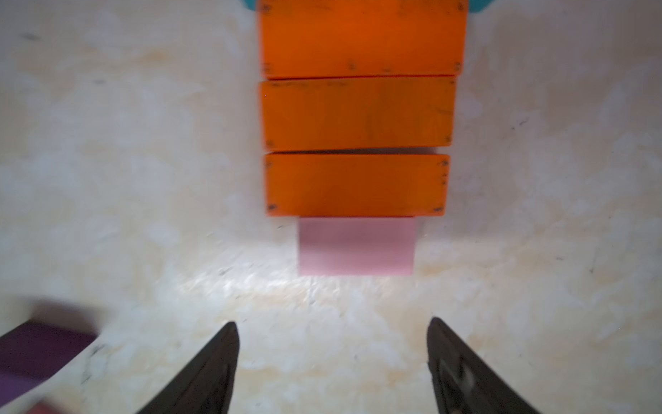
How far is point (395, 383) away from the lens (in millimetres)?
159

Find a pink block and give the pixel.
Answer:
(357, 246)

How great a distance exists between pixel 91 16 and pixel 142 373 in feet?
0.614

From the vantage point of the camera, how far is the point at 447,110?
11.0 cm

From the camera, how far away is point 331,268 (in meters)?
0.131

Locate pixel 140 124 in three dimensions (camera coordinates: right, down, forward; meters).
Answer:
(-0.098, -0.040, 0.121)

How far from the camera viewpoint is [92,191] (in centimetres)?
12.8

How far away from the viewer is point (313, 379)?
6.17 inches

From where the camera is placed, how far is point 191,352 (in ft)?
0.491

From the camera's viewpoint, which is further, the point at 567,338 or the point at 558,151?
the point at 567,338

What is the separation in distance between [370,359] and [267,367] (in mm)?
65

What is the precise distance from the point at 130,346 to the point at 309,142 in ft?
0.530

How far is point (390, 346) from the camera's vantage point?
15.4cm

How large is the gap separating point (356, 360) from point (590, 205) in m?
0.160

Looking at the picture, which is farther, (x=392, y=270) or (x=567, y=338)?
(x=567, y=338)

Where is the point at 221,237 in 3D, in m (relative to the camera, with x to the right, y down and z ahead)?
(-0.062, 0.016, 0.135)

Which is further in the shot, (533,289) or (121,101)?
(533,289)

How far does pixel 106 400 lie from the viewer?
0.155 m
